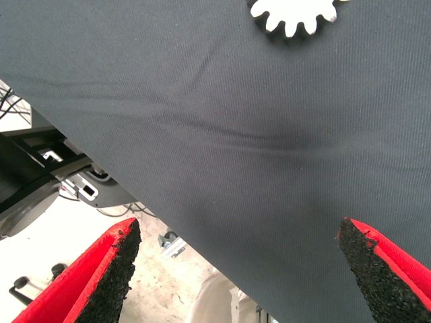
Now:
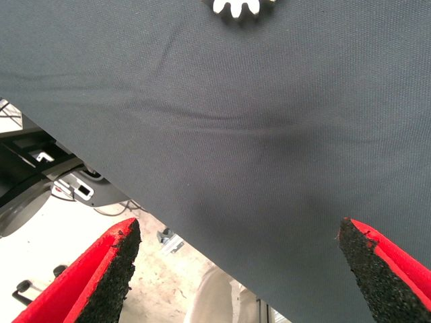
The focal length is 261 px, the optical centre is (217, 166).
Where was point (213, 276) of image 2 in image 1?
[213, 284]
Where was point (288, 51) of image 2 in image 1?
[334, 72]
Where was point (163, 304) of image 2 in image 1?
[160, 308]
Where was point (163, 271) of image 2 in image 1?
[162, 275]
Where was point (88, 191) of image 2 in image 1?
[93, 191]
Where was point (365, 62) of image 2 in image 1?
[415, 87]
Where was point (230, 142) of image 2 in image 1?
[263, 161]
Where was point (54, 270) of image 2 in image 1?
[53, 268]
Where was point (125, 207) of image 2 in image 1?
[128, 209]
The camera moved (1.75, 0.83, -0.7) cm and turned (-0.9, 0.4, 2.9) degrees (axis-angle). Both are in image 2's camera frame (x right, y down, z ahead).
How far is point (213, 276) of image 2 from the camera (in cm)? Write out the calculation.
In image 1: (213, 284)
Lens distortion: small
With the camera's turn undone = (213, 284) rotated by (0.9, -0.4, -2.9) degrees = (217, 279)
Shift in x = 217 - 213 = 4 px, too small to triangulate
Depth ≈ 112.5 cm
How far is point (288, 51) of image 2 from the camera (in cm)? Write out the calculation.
In image 1: (334, 72)
Lens distortion: small
With the camera's turn undone = (334, 72) rotated by (0.9, -0.4, -2.9) degrees = (327, 62)
Shift in x = 327 - 288 = 39 px
Pixels from centre = 327 - 217 = 110 px
Depth = (focal length * move right - pixels from centre * move ahead) / shift = (261 * 1.75 - 110 * (-0.7)) / 39 = (456.75 - (-77)) / 39 = 533.75 / 39 = 13.7 cm
